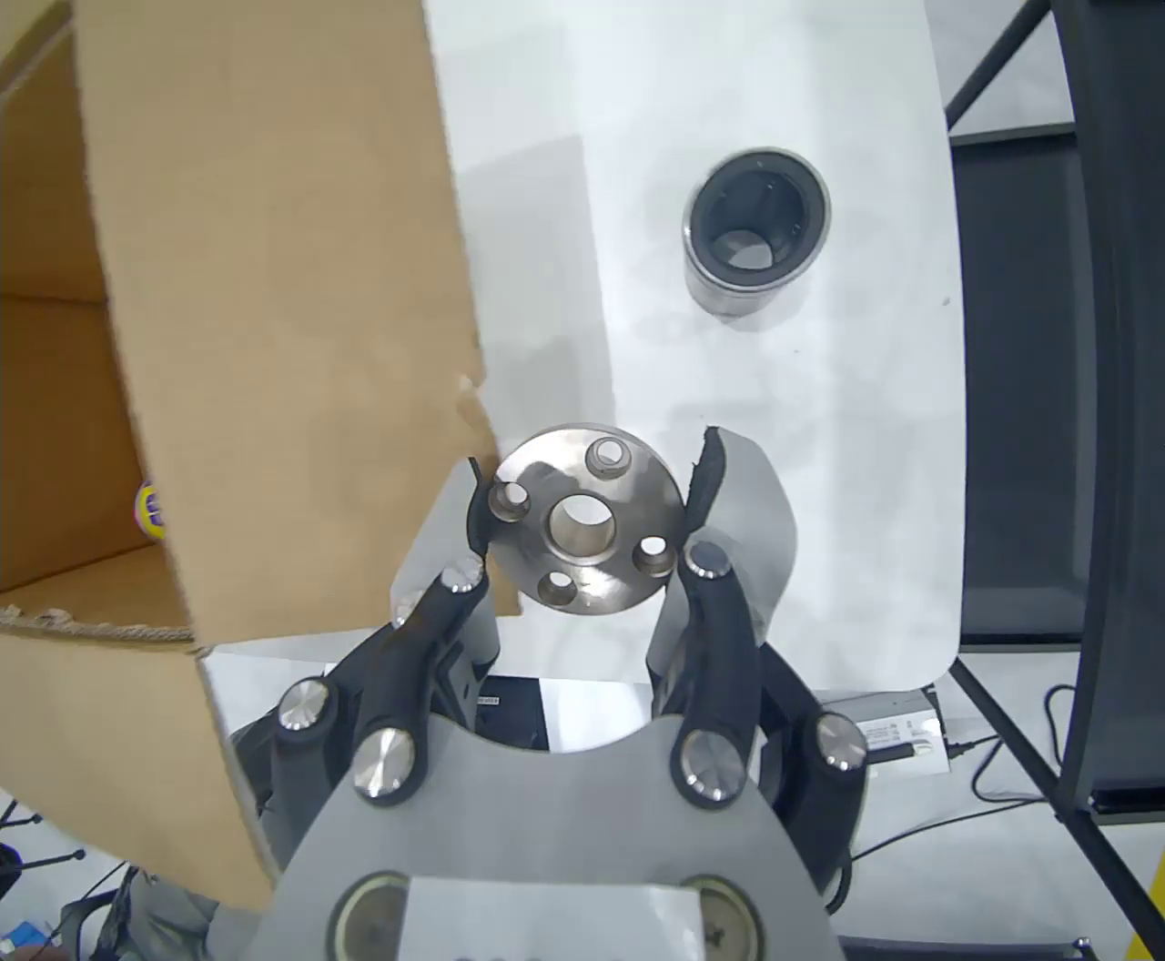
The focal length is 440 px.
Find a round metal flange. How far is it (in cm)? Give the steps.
Position in the image: (580, 479)
Edges: (586, 425), (586, 613)
Size in the image = 613 - 425 = 188 px
True size ≈ 5.3 cm
Distance from the camera = focal length × true size / size in the image = 440 × 5.3 / 188 = 12.4 cm
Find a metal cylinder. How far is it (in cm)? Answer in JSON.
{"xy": [758, 215], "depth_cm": 18.2}
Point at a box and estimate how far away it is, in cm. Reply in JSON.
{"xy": [237, 311], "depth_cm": 12.1}
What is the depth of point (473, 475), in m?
0.118
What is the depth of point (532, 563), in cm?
12.1
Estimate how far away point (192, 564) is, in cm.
14.1
